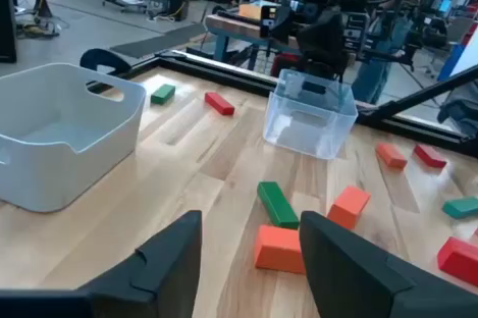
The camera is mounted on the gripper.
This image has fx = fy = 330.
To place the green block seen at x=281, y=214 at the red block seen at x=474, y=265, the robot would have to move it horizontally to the right in the image.
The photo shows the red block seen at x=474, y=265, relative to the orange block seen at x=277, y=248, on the right.
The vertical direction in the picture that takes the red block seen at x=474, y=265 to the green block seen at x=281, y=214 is up.
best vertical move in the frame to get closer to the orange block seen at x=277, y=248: down
